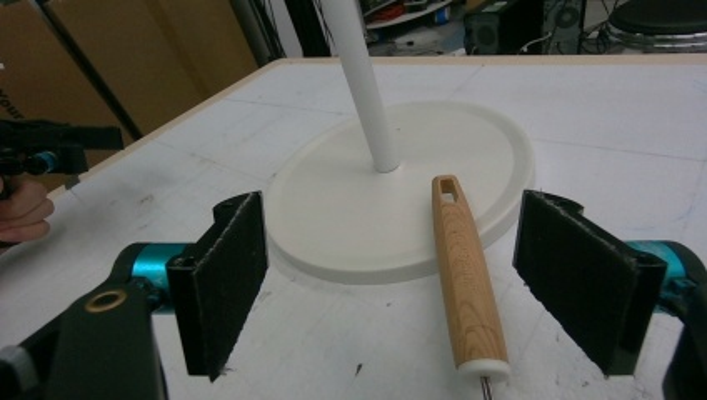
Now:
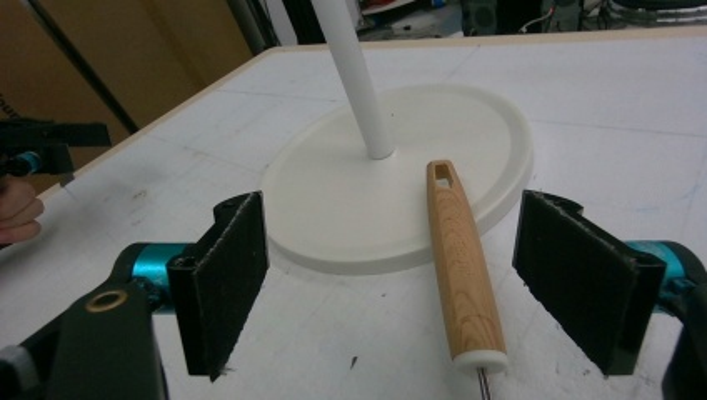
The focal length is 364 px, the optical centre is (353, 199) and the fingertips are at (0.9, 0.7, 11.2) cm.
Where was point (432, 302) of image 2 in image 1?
[436, 312]
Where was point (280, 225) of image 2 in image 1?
[286, 234]
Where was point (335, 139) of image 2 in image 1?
[342, 151]
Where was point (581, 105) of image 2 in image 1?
[581, 126]
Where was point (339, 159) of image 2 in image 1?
[345, 171]
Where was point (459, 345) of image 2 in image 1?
[463, 354]
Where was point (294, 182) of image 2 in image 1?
[300, 192]
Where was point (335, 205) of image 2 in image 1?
[342, 216]
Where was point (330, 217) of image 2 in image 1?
[337, 227]
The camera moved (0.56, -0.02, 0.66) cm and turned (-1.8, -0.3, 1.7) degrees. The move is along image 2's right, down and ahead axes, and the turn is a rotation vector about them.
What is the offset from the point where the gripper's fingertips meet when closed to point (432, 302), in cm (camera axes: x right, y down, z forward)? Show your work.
In image 1: (436, 312)
Lens distortion: small
Without the rotation = (436, 312) rotated by (1.8, 0.3, -1.7) degrees = (440, 297)
Parallax in x = 440 - 432 = 8 px, too small to triangulate
Estimated depth ≈ 18.0 cm
Right of the camera = (x - centre x) · depth / focal length = (432 - 353) · 18.0 / 364 = 3.9 cm
Down from the camera = (y - centre y) · depth / focal length = (302 - 199) · 18.0 / 364 = 5.1 cm
Offset = (right, down, depth) - fingertips = (3.9, 5.1, 18.0) - (0.9, 0.7, 11.2) = (3.0, 4.4, 6.8) cm
Would the fingertips close on that exact spot? no
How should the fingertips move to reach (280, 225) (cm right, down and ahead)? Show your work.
In image 1: (286, 234)
Lens distortion: small, but the shift is too small to rely on once the turn is undone
Estimated depth ≈ 24.6 cm
Right of the camera = (x - centre x) · depth / focal length = (280 - 353) · 24.6 / 364 = -4.9 cm
Down from the camera = (y - centre y) · depth / focal length = (225 - 199) · 24.6 / 364 = 1.8 cm
Offset = (right, down, depth) - fingertips = (-4.9, 1.8, 24.6) - (0.9, 0.7, 11.2) = (-5.8, 1.1, 13.4) cm
Would the fingertips close on that exact spot? no
